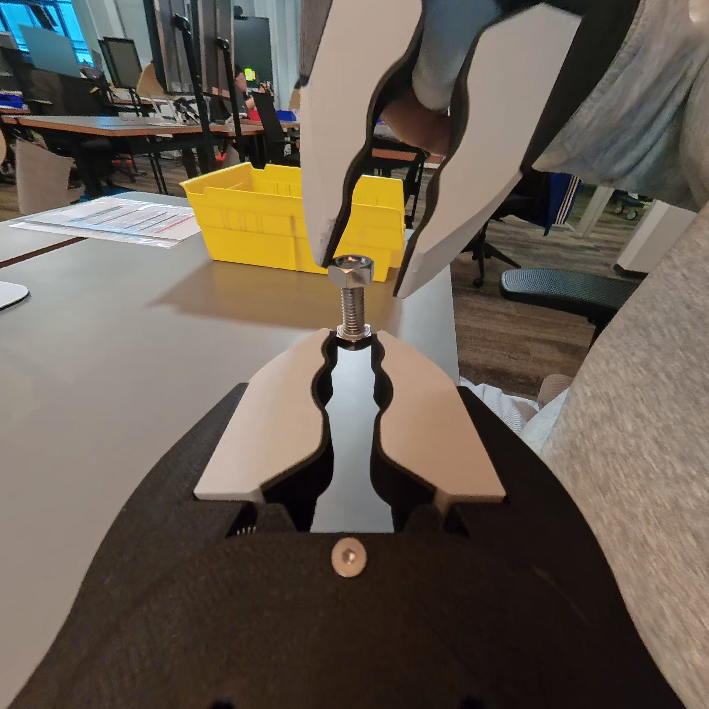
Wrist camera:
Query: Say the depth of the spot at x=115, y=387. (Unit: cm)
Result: It's about 24.6 centimeters away.
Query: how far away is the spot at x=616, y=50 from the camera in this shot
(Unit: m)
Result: 0.087 meters.
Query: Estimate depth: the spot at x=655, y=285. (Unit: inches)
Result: That's 7.9 inches.
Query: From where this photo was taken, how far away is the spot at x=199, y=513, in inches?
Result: The spot at x=199, y=513 sits about 2.4 inches away.
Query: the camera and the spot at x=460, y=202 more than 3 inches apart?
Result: Yep.
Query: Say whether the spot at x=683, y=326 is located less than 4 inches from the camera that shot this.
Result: Nope.
